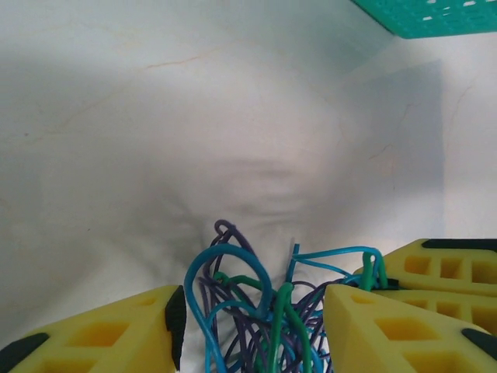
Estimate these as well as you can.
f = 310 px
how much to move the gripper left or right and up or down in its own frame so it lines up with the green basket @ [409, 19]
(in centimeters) right by 11 and up by 9
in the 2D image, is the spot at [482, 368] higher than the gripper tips no
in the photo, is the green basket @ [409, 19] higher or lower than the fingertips higher
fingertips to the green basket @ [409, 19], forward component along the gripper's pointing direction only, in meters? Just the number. 0.17
